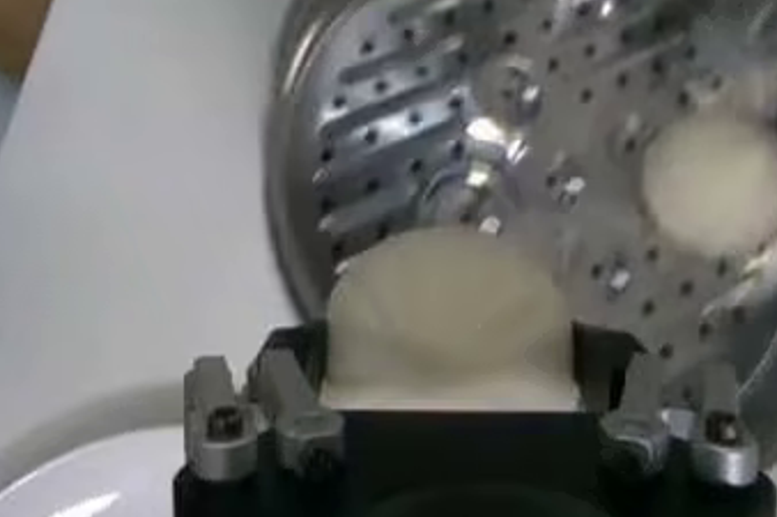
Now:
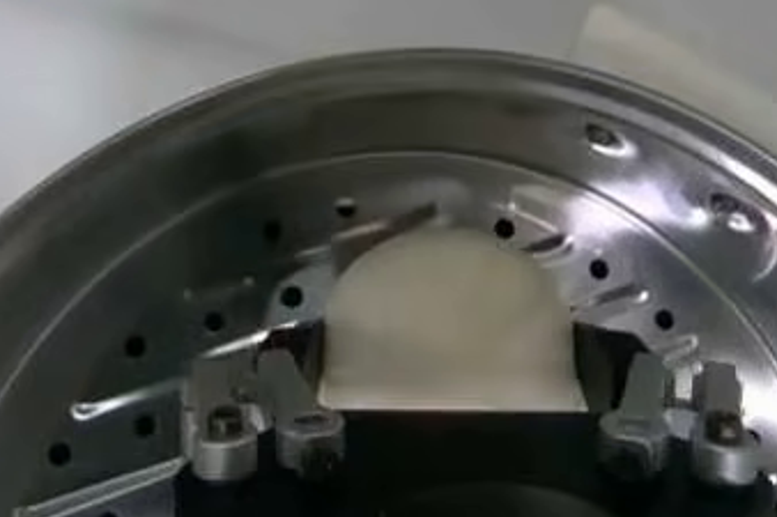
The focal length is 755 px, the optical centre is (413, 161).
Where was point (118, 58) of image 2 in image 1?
out of view
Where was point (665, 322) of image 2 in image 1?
[660, 23]
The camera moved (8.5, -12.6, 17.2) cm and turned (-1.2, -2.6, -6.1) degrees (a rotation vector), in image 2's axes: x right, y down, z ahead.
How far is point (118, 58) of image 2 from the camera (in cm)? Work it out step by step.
Same point in image 1: out of view, so can't triangulate
Estimated depth: about 40.8 cm
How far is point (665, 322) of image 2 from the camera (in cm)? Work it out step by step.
Same point in image 1: (660, 23)
Lens distortion: small
Corrected for the turn = (660, 23) rotated by (1.2, 2.6, 6.1) degrees = (714, 34)
Parallax in y = 34 - 322 = -288 px
Pixels from centre = 34 - 161 = -127 px
Depth = (focal length * move down - pixels from centre * move ahead) / parallax = (755 * (-12.6) - (-127) * 17.2) / (-288) = (-9513 - (-2184.4)) / (-288) = -7328.6 / (-288) = 25.4 cm
